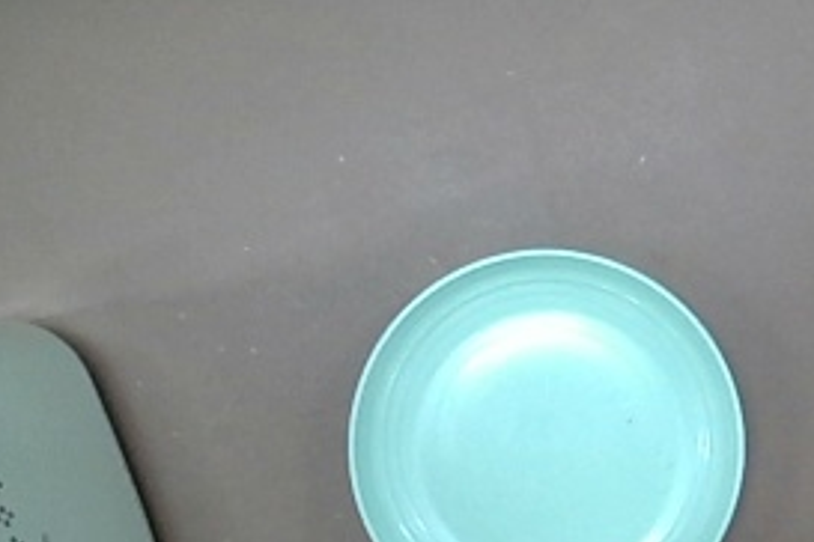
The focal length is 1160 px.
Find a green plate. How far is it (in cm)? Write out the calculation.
Position in the image: (544, 421)
Edge pixels: (350, 446), (743, 446)
Span in the image = 743 - 350 = 393 px
True span ~ 19.9 cm
Distance from the camera = focal length * true span / span in the image = 1160 * 19.9 / 393 = 58.7 cm
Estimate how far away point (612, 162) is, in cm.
59.7
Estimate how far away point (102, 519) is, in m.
0.547
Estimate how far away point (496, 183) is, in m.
0.599
